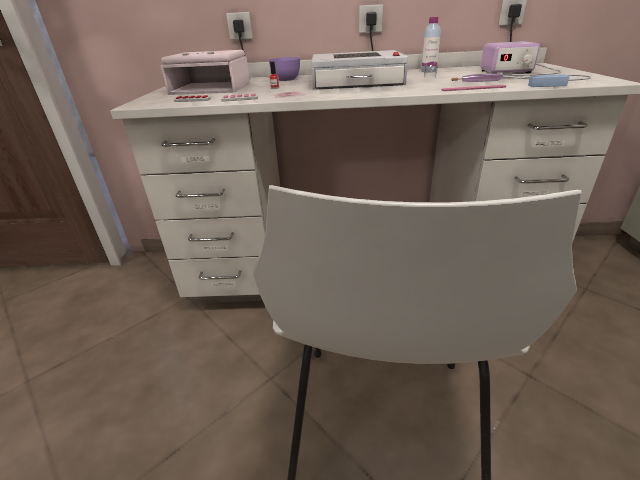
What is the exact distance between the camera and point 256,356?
1.22 metres

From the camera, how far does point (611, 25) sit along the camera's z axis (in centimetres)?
130.4

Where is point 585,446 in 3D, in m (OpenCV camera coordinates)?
(0.679, 0.528, 0.924)

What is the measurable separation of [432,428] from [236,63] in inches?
47.52

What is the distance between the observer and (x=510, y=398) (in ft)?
3.44

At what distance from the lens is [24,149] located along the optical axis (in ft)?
4.78

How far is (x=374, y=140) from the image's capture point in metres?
1.53

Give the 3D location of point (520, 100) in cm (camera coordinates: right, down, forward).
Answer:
(54.7, -38.1, 98.7)

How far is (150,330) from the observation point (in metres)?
1.35

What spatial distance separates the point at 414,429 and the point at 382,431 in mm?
87

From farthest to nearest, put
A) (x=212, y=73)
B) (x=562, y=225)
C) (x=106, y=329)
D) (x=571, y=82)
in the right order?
1. (x=106, y=329)
2. (x=212, y=73)
3. (x=571, y=82)
4. (x=562, y=225)

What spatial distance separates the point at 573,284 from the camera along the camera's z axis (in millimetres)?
445

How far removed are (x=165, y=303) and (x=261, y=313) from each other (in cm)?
41.2

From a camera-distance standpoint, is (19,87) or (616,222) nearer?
(19,87)

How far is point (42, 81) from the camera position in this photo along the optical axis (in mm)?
1301

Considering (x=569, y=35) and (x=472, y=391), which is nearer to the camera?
(x=472, y=391)

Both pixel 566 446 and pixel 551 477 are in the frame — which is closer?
pixel 551 477

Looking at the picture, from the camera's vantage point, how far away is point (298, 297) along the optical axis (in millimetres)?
510

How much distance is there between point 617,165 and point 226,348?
179.9 centimetres

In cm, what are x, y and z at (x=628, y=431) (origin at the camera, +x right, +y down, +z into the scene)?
(81.2, 50.4, 95.1)

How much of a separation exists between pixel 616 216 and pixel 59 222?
257.6 cm

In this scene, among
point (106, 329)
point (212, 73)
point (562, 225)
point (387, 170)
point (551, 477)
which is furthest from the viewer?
point (387, 170)

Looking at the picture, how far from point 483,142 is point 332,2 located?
730 mm
